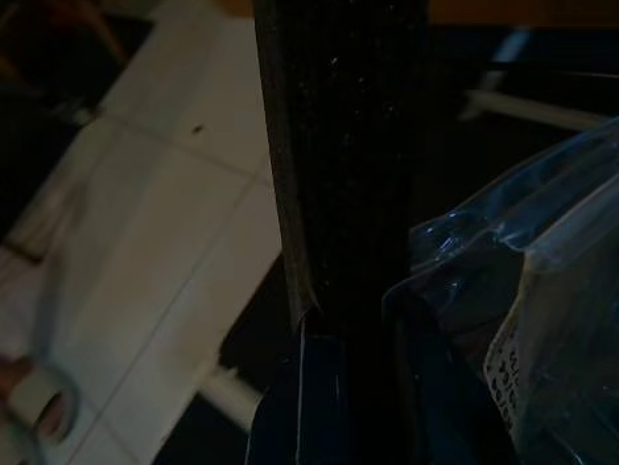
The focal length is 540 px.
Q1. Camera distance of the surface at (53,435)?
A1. 105.6 cm

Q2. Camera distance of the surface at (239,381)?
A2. 86.1 cm

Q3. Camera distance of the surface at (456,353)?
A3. 8.4 cm

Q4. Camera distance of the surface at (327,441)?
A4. 6.9 cm

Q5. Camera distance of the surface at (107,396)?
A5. 103.2 cm

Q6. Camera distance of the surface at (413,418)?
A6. 7.2 cm

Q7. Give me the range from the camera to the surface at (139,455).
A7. 95.9 cm

